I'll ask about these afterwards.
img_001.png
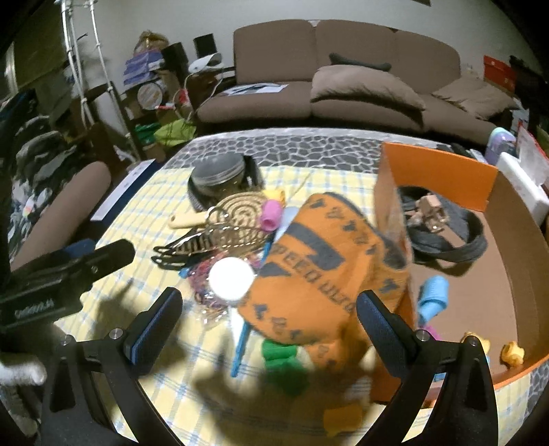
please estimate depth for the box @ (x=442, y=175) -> 23.1 cm.
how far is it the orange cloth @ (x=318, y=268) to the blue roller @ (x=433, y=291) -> 13.2 cm.
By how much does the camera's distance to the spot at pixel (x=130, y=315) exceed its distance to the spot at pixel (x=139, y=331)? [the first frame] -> 13.7 cm.
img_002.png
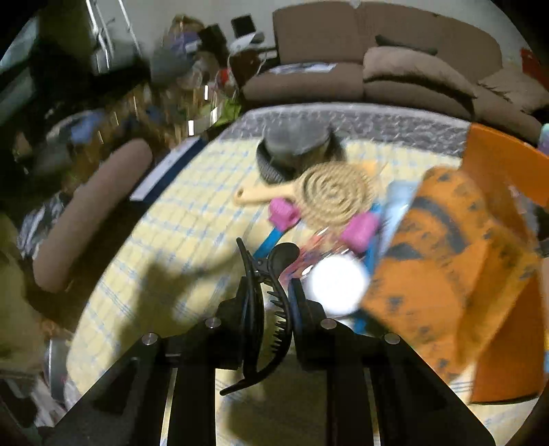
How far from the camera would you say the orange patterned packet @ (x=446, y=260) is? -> 10.0 cm.
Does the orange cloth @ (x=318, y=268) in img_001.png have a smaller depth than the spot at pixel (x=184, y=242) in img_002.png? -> Yes.
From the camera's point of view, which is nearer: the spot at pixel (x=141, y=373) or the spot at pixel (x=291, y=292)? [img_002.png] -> The spot at pixel (x=141, y=373).
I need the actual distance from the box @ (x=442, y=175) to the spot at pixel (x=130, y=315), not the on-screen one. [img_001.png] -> 47.0 cm.
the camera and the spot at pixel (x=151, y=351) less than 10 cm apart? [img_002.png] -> Yes.
